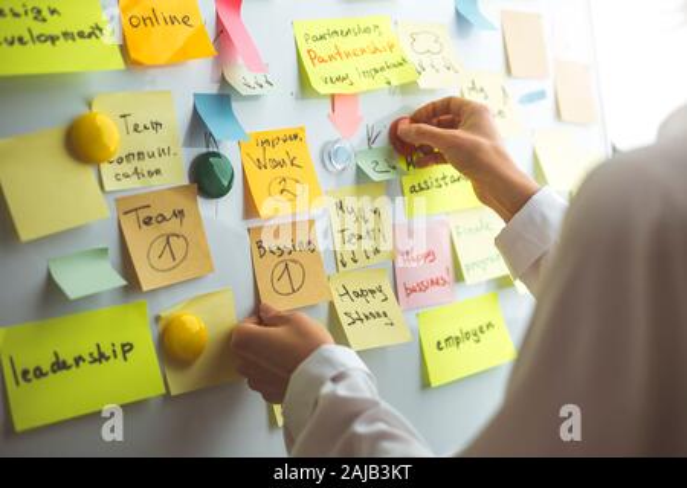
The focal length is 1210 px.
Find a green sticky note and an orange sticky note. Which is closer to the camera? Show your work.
Green sticky note: pixel (464, 339), depth ≈ 121.4 cm
Orange sticky note: pixel (165, 235), depth ≈ 99.7 cm
Depths: 99.7 < 121.4
Closer: orange sticky note
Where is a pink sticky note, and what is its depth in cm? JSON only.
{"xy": [423, 264], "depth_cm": 118.3}
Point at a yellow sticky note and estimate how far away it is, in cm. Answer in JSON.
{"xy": [351, 54], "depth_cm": 112.1}
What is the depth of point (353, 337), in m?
1.11
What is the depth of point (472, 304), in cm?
122.9
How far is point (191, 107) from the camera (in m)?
1.01
